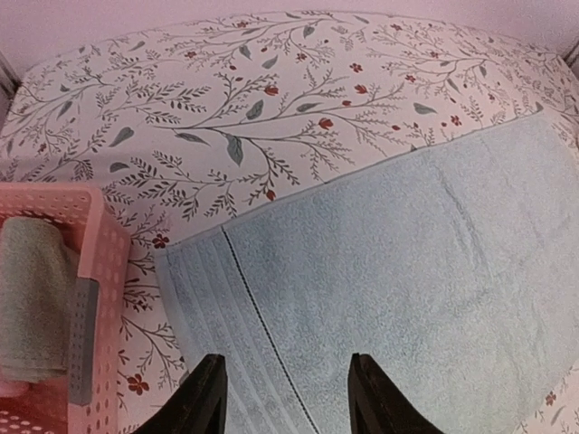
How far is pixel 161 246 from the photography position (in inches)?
9.98

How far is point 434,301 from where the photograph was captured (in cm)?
24.6

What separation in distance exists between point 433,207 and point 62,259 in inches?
13.71

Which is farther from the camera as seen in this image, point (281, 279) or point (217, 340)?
point (281, 279)

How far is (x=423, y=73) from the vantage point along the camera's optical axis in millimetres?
361

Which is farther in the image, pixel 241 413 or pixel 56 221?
pixel 56 221

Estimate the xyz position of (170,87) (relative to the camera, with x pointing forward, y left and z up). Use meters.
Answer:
(0.325, 0.137, 0.148)

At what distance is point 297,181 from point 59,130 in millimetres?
297

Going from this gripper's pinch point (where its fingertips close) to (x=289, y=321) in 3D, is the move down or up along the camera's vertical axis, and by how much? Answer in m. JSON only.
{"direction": "down", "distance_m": 0.035}

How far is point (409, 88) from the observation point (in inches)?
13.64

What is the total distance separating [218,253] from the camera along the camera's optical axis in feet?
0.835

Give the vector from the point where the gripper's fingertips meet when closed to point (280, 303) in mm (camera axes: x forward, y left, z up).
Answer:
(147, 6, -21)

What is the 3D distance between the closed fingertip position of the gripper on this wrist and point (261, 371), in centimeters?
14.6

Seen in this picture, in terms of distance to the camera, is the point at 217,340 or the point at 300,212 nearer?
the point at 217,340

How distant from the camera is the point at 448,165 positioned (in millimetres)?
304

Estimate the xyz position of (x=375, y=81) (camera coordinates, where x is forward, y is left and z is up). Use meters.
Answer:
(0.346, -0.110, 0.161)

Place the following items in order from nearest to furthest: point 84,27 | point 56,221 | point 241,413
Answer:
point 241,413 < point 56,221 < point 84,27

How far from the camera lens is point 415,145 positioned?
31.2 centimetres

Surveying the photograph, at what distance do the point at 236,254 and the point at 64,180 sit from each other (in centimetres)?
21.1

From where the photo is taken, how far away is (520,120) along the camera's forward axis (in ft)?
1.144

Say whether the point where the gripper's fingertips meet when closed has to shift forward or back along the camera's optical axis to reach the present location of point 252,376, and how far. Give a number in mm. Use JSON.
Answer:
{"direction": "forward", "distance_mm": 123}

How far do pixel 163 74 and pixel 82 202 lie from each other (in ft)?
0.699

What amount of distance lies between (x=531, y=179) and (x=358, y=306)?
0.947 feet

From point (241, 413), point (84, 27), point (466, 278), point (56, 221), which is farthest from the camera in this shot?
point (84, 27)

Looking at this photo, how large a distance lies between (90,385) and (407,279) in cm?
25.7

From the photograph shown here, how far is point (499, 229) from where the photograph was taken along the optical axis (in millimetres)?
278

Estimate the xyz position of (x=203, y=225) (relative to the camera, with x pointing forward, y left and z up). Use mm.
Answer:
(264, 73, -11)
